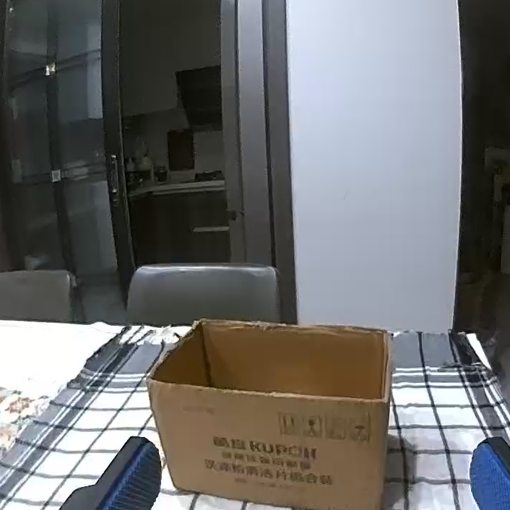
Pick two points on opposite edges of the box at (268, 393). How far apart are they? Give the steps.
Real size ≈ 20.3 cm
Edges: (261, 502), (273, 324)
Apparent size = √((273 - 261)² + (502 - 324)²) = 178 px
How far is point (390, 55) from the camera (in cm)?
129.4
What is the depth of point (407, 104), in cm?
135.4
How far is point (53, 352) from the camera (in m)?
0.804
